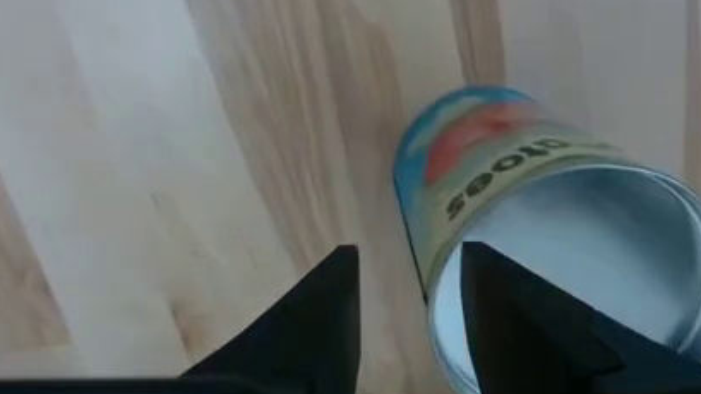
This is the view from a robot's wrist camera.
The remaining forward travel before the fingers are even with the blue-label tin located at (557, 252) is 2.9 centimetres.
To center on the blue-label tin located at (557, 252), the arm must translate right.
